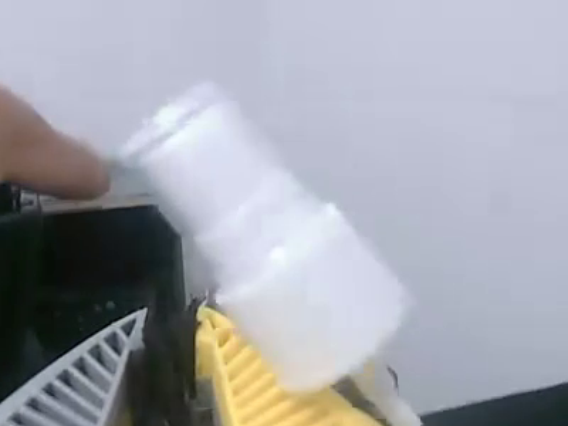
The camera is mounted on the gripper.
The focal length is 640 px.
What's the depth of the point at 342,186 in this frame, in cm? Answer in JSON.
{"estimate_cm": 142.1}
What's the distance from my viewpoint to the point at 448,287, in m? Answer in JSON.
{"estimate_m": 1.140}
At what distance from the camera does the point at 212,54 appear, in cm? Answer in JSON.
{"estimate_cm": 175.0}
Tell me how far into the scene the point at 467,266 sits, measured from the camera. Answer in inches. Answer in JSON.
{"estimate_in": 42.8}
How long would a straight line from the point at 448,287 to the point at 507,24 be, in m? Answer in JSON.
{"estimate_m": 0.439}
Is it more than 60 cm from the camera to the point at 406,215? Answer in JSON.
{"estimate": true}
